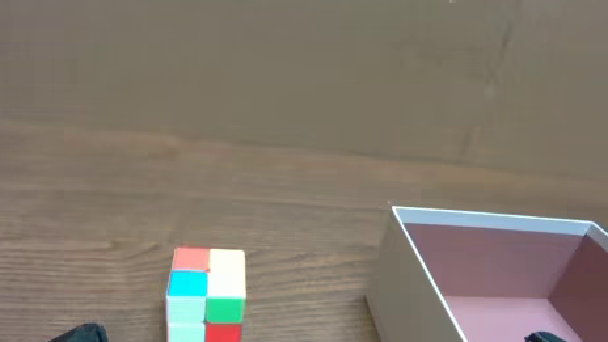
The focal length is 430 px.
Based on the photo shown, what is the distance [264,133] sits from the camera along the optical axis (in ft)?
2.015

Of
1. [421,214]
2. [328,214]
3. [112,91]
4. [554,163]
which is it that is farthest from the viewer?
[554,163]

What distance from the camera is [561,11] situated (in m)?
0.583

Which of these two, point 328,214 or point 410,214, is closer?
point 410,214

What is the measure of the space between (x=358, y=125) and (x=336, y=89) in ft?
0.210

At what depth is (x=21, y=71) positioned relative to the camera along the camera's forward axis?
0.537 meters

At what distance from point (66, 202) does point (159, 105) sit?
20.1cm

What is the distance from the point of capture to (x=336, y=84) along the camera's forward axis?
59.4 centimetres

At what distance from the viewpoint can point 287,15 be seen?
54.4 centimetres

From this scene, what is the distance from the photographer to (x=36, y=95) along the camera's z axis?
1.812ft

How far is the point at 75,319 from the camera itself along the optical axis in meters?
0.296

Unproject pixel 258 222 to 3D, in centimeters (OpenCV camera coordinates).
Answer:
(-4.6, 5.3, 44.2)

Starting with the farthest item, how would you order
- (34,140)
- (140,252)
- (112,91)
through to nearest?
(112,91) → (34,140) → (140,252)

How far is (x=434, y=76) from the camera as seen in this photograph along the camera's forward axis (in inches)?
23.83

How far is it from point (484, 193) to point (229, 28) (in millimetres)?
409

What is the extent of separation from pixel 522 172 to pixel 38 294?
2.233 ft

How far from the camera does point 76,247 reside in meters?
0.363

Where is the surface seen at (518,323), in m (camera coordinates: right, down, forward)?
(0.189, 0.134, 0.360)

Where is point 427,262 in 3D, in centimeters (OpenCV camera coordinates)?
(10.7, 7.9, 35.8)

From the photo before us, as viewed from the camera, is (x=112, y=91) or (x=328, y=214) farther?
(x=112, y=91)

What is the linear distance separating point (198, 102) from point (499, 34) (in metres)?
0.424

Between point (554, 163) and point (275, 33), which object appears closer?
point (275, 33)

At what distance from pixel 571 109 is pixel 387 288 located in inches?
20.65
